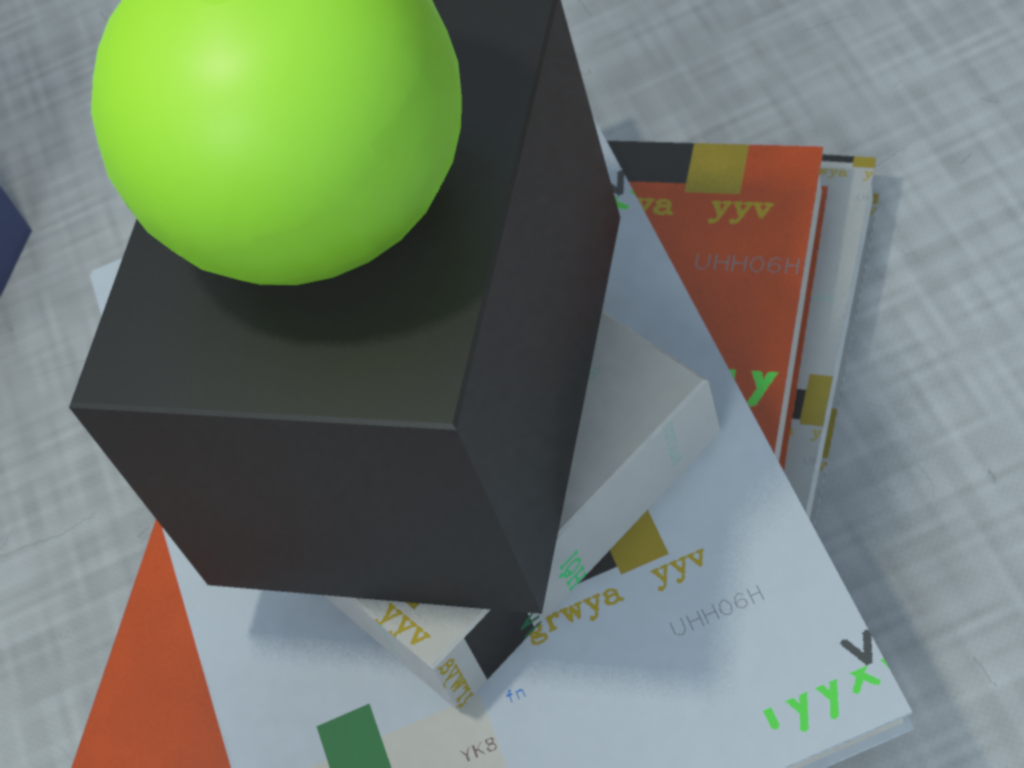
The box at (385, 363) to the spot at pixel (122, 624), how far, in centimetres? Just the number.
15.3
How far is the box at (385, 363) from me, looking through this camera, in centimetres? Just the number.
35.4
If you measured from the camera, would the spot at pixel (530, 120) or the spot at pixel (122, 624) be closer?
spot at pixel (530, 120)
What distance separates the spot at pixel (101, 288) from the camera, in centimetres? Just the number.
51.9
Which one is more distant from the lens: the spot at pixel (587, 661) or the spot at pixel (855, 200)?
spot at pixel (855, 200)
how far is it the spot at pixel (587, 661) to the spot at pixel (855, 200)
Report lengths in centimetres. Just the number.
16.3
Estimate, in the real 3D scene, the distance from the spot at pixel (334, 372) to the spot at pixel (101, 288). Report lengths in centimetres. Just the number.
18.4
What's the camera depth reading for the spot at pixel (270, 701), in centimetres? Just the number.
43.9
